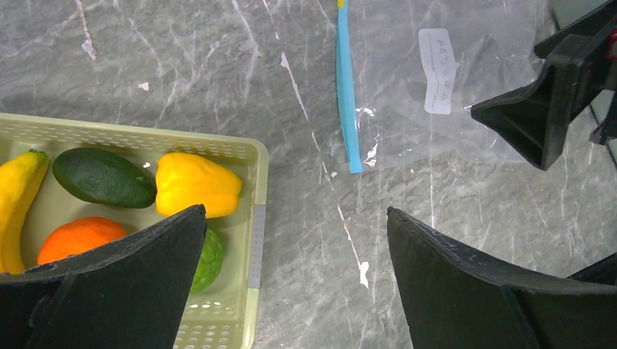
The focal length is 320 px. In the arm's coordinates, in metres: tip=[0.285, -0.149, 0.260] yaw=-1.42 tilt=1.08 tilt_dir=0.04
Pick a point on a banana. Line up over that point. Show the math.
Banana: at (24, 170)
Going straight down, the gripper lands at: (263, 224)
Error right in the image ≈ -0.236 m
Error up in the image ≈ 0.047 m
Image right, in the arm's axes = (cos(yaw), sin(yaw)) = (cos(-1.42), sin(-1.42)) = (0.150, -0.989)
Image up, in the arm's axes = (-sin(yaw), cos(yaw)) = (0.989, 0.150)
Move = error right × image right + error up × image up = -0.236 × (0.150, -0.989) + 0.047 × (0.989, 0.150) = (0.011, 0.240) m
Target = tip + move = (0.285, -0.149) + (0.011, 0.240) = (0.296, 0.091) m
Length of the move = √(0.011² + 0.240²) = 0.240 m
Already lined up (within 0.02 m)? 0.240 ≥ 0.02, so no
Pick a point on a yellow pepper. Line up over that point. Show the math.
Yellow pepper: at (196, 182)
Going straight down, the gripper lands at: (263, 224)
Error right in the image ≈ -0.073 m
Error up in the image ≈ 0.039 m
Image right, in the arm's axes = (cos(yaw), sin(yaw)) = (cos(-1.42), sin(-1.42)) = (0.150, -0.989)
Image up, in the arm's axes = (-sin(yaw), cos(yaw)) = (0.989, 0.150)
Move = error right × image right + error up × image up = -0.073 × (0.150, -0.989) + 0.039 × (0.989, 0.150) = (0.028, 0.078) m
Target = tip + move = (0.285, -0.149) + (0.028, 0.078) = (0.313, -0.071) m
Length of the move = √(0.028² + 0.078²) = 0.083 m
Already lined up (within 0.02 m)? 0.083 ≥ 0.02, so no
